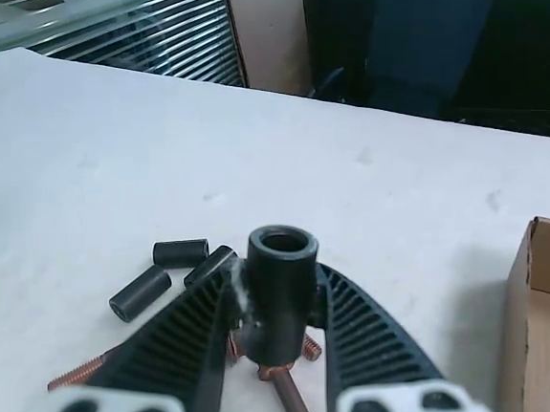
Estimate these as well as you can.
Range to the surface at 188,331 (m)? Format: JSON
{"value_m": 0.100}
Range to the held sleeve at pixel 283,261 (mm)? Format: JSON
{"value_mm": 113}
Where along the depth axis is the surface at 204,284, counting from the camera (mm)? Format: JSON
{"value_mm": 117}
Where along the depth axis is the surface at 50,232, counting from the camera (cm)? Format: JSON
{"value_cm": 32.5}
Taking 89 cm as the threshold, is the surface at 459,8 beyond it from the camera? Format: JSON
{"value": false}
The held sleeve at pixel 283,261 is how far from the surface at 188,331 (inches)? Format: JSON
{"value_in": 1.1}
